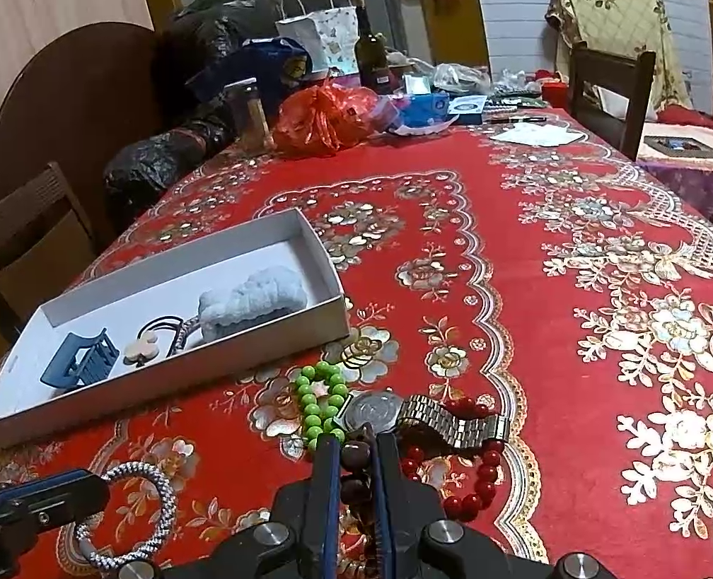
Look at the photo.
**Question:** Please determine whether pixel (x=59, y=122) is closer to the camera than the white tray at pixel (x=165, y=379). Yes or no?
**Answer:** no

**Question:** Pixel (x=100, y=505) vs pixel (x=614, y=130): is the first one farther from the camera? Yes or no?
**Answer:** no

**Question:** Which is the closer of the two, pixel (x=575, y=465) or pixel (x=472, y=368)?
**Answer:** I'd say pixel (x=575, y=465).

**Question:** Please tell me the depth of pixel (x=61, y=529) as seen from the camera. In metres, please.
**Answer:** About 0.203 m from the camera.

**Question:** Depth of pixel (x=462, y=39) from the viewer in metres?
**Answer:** That's 2.436 m.

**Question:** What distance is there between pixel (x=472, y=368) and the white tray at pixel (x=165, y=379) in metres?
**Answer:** Just about 0.214 m.

